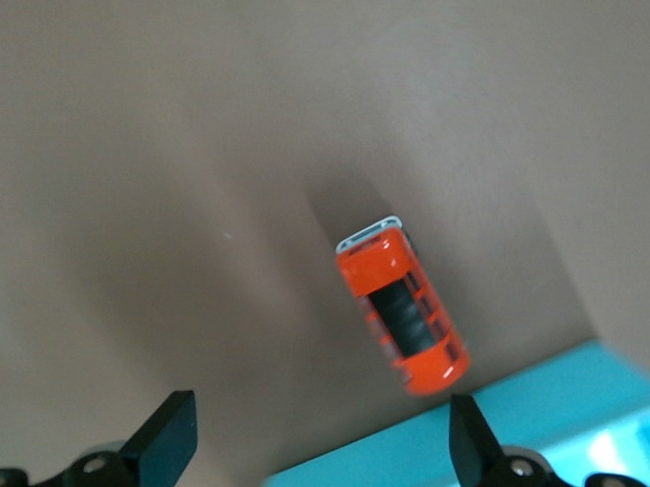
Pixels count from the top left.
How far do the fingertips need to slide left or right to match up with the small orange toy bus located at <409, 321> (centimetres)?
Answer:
Right: 4.5cm.
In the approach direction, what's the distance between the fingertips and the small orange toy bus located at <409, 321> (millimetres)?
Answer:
105mm.
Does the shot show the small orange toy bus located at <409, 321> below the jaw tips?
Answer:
No.
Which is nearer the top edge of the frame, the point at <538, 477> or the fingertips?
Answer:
The fingertips.
